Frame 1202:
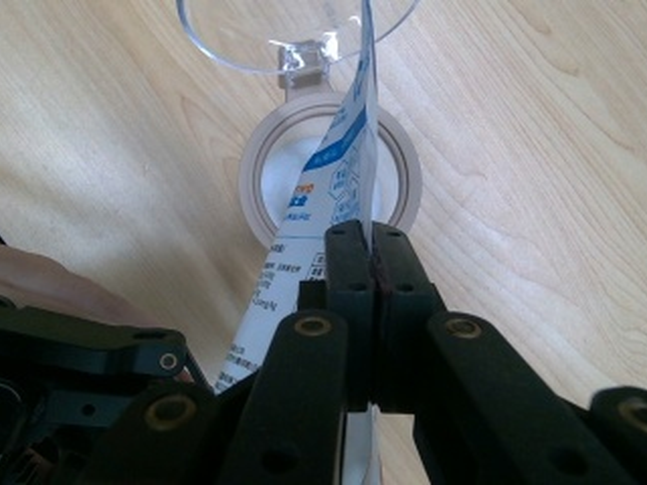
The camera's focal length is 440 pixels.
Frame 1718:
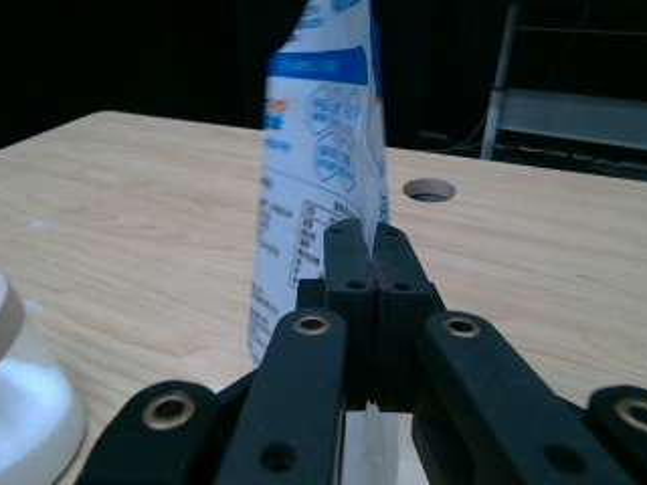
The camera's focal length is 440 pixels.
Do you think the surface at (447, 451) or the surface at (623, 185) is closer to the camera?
the surface at (447, 451)
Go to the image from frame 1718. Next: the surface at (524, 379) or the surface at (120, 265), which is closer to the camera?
the surface at (524, 379)
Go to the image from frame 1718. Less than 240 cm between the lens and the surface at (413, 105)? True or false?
true
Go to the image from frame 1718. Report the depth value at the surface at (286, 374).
6.1 cm
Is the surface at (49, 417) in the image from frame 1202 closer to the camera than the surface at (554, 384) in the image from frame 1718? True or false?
true
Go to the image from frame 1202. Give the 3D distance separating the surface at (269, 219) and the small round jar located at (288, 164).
2.6 cm
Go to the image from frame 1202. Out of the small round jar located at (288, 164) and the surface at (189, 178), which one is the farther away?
the surface at (189, 178)
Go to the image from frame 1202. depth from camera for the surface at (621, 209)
29.6 cm
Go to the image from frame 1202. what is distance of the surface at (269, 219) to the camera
18.9 cm
